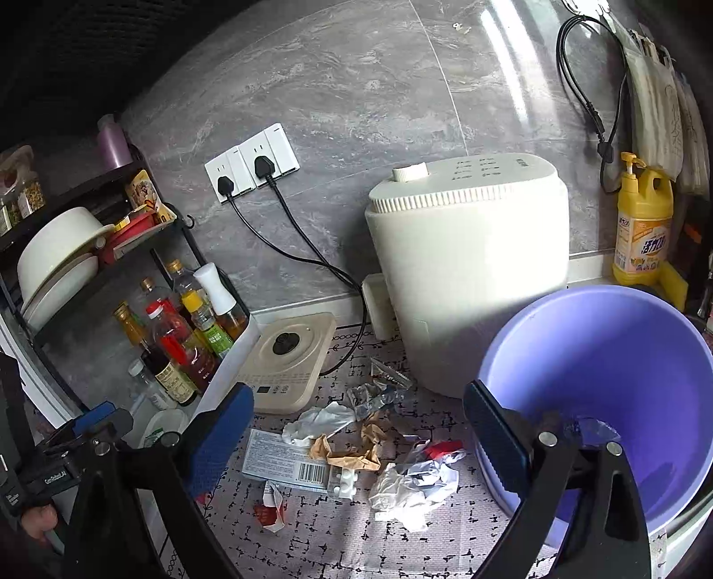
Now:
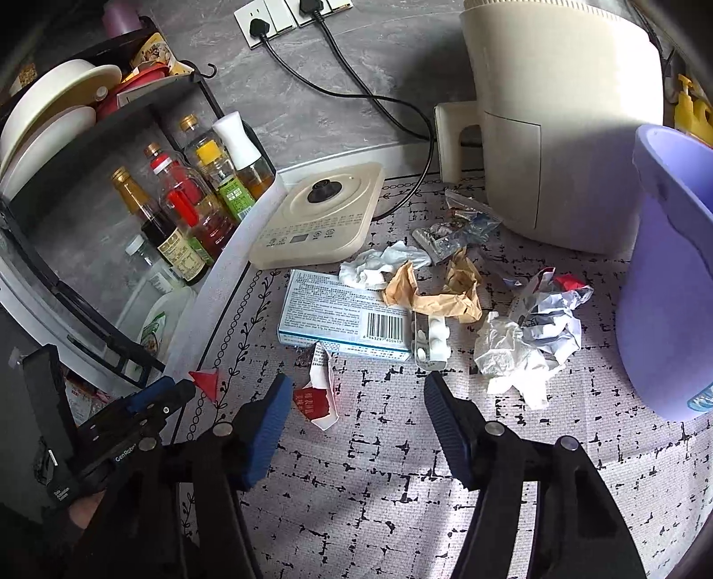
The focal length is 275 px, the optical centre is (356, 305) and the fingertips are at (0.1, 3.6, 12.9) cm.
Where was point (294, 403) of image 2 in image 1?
[254, 514]
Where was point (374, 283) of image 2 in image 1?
[305, 443]
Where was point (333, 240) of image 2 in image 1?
[286, 397]
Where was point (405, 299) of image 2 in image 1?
[324, 456]
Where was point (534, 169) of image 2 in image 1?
[428, 351]
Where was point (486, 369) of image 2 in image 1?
[374, 506]
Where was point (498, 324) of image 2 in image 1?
[393, 472]
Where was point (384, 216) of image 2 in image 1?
[330, 371]
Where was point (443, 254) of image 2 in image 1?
[361, 417]
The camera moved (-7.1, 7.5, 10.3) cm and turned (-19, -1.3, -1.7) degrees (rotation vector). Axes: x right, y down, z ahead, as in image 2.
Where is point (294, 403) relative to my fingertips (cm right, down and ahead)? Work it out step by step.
Match in image 1: (254, 514)
Lens distortion: too large to triangulate
Depth: about 22.9 cm
Right of the camera: about -5.5 cm
Down from the camera: about 8.7 cm
From the fingertips = (right, down, depth) - fingertips = (-5.5, 8.7, 22.9) - (0.1, 3.6, 12.9) = (-5.6, 5.1, 10.0) cm
Is that point where the fingertips would close? no
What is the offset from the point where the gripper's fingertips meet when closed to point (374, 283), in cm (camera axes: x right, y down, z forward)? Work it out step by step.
Match in image 1: (305, 443)
Lens distortion: too large to triangulate
Depth: about 21.2 cm
Right of the camera = (x - centre x) * depth / focal length = (374 - 356) * 21.2 / 275 = 1.4 cm
Down from the camera = (y - centre y) * depth / focal length = (283 - 305) * 21.2 / 275 = -1.7 cm
From the fingertips = (right, down, depth) - fingertips = (1.4, -1.7, 21.2) - (0.1, 3.6, 12.9) = (1.3, -5.3, 8.3) cm
Is that point where the fingertips would close? no
